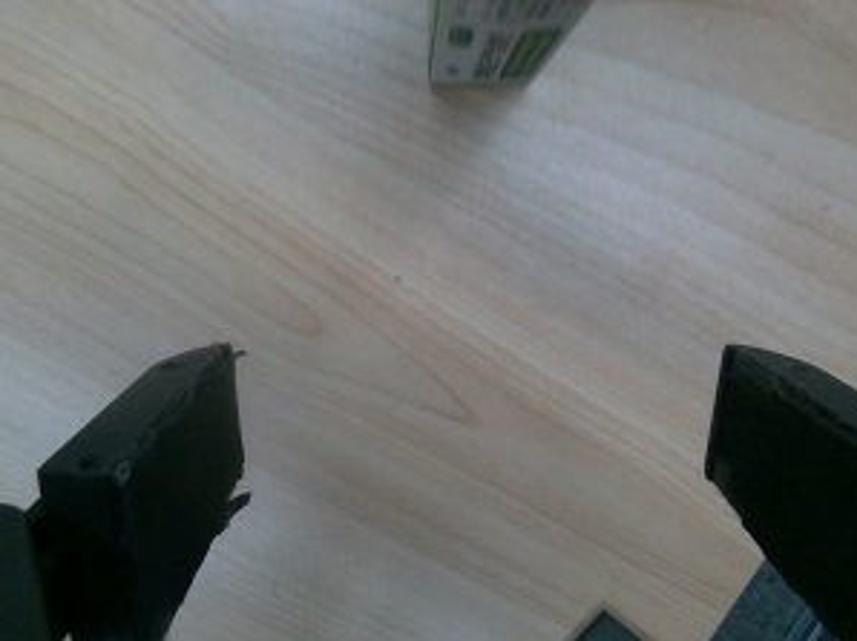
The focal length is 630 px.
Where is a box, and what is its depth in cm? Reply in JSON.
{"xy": [504, 38], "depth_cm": 13.1}
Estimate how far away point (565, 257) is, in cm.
17.2
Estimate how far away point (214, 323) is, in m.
0.170
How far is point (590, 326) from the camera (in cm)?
17.5
